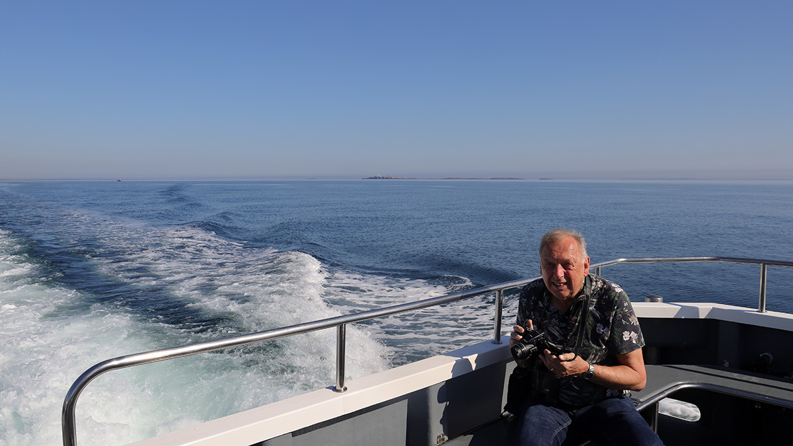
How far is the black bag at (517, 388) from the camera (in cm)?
254.7
